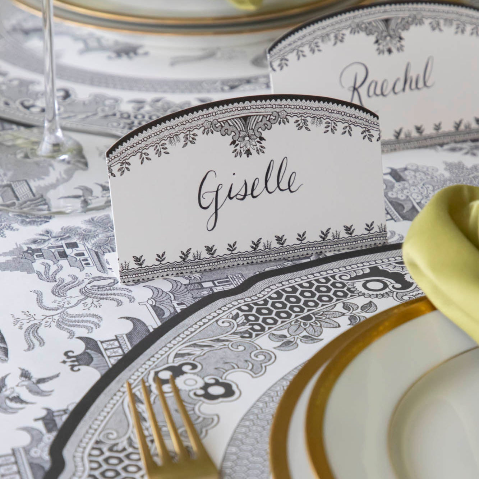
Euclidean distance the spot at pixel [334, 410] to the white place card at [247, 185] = 10.3 cm
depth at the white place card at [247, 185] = 35.2 cm
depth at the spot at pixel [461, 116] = 43.9 cm
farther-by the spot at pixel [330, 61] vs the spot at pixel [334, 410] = 14.8 cm
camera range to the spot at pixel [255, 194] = 35.3 cm
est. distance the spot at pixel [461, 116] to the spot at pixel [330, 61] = 6.2 cm
